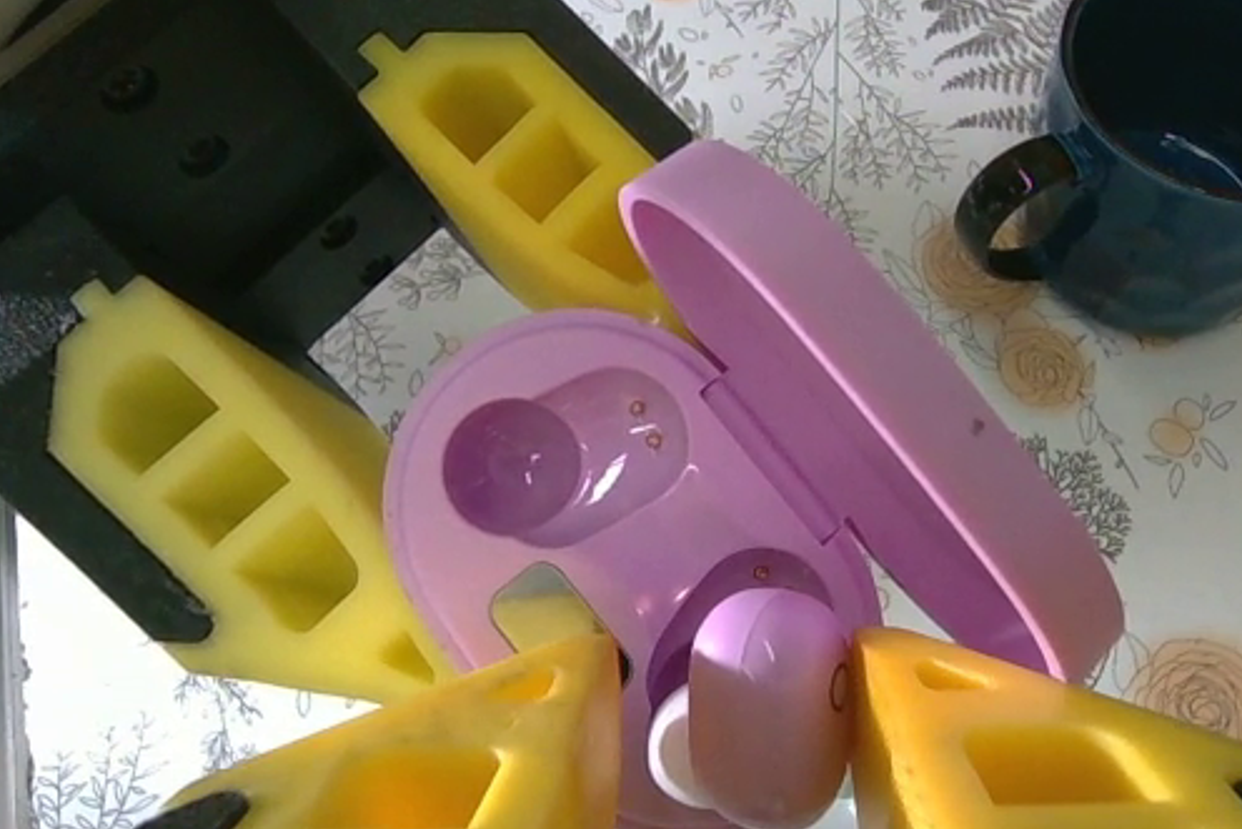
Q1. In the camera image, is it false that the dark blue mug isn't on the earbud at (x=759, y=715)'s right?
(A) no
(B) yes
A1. (B)

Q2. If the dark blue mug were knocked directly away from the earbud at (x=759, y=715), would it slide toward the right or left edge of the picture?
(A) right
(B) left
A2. (A)

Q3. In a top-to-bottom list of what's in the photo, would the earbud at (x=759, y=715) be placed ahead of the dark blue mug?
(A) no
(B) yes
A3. (A)

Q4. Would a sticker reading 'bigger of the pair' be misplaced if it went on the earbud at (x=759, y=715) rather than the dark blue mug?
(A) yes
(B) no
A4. (A)

